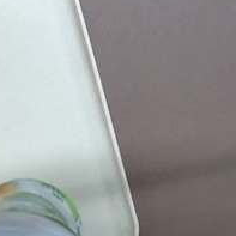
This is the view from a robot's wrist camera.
### How much distance separates the camera from the tray @ (21,92)? Round it.
37 cm.

### what depth is the surface at (69,42) at
Round it.
37 cm.

### Estimate the camera's range to the surface at (34,26). Round it.
37 cm.

### Hey, which is nearer the camera, the surface at (102,86) or the surface at (29,205)?
The surface at (29,205).

### How far is the surface at (21,89) from me, looking through this camera? Round it.
37 cm.

